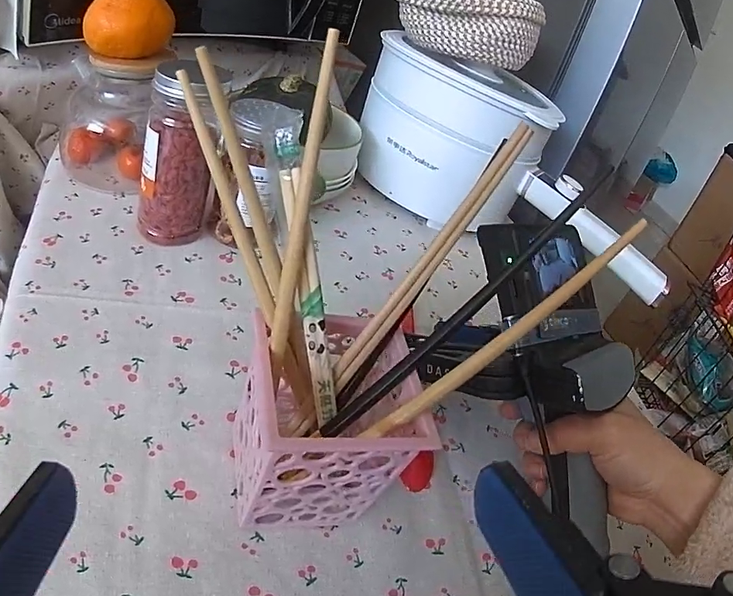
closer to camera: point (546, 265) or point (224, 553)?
point (224, 553)
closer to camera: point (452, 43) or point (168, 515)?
point (168, 515)
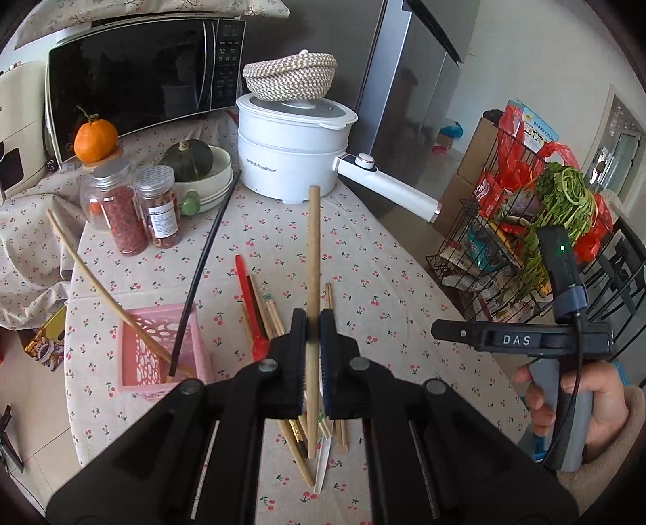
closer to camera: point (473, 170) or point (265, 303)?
point (265, 303)
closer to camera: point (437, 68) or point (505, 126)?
point (505, 126)
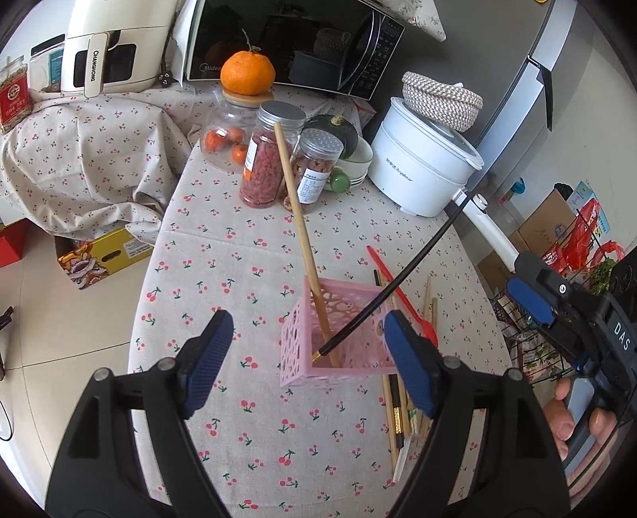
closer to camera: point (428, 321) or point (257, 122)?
point (257, 122)
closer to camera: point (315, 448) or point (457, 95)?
point (315, 448)
